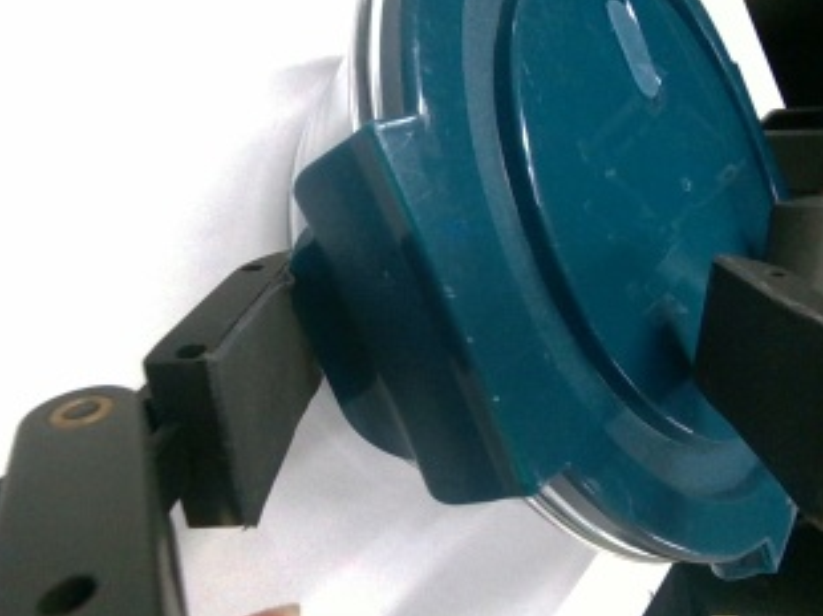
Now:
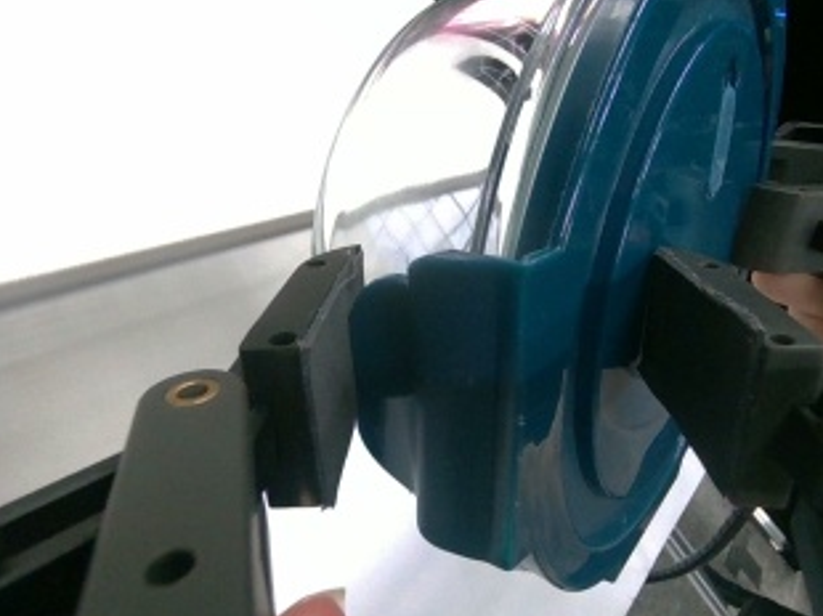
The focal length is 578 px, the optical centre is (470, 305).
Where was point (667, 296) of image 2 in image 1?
moved
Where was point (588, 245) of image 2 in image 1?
moved
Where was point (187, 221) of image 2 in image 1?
out of view
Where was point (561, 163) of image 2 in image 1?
moved
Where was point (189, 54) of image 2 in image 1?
out of view
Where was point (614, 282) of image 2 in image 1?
moved
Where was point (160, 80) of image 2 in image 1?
out of view
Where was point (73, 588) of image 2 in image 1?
on the gripper
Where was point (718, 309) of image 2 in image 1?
on the gripper
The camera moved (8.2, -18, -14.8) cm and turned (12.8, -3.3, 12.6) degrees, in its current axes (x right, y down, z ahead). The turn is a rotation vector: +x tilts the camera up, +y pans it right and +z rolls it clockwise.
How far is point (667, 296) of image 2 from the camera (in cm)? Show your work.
Same point in image 1: it moved, so can't triangulate
Depth ~ 10.5 cm
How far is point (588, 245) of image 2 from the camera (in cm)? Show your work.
Same point in image 1: it moved, so can't triangulate
Depth ~ 9.5 cm
